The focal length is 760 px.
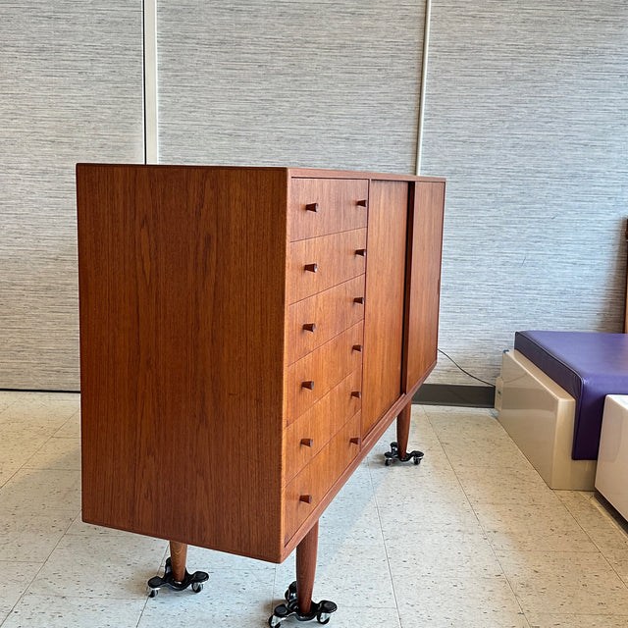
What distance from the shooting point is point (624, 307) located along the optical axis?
3.52 metres

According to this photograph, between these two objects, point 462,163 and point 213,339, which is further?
point 462,163

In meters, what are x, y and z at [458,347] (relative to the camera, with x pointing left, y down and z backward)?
(-0.68, 0.16, -3.59)

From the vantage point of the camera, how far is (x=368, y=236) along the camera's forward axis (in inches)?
77.8

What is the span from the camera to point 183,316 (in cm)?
151

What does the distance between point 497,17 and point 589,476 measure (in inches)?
77.6

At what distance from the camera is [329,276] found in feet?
5.55

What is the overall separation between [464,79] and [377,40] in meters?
0.43

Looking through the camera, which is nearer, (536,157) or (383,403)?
(383,403)

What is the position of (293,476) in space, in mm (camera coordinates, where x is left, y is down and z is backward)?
(41, 331, -1567)

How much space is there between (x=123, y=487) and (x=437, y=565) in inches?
37.9

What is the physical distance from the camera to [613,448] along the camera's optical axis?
248 cm

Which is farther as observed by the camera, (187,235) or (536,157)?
(536,157)

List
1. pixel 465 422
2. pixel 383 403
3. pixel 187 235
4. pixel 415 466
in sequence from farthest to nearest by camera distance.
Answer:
pixel 465 422, pixel 415 466, pixel 383 403, pixel 187 235

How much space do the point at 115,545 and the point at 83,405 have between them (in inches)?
29.2

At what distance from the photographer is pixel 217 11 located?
3306 millimetres

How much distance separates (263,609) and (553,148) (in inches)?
95.8

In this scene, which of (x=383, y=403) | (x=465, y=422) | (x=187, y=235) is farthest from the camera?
(x=465, y=422)

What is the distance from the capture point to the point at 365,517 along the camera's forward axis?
2.43 m

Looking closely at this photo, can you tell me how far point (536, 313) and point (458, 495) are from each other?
48.3 inches

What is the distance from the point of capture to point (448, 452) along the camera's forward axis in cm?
302

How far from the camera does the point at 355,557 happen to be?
217 centimetres

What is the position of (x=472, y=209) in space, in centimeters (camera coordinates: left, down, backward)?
(-72, -48, -347)
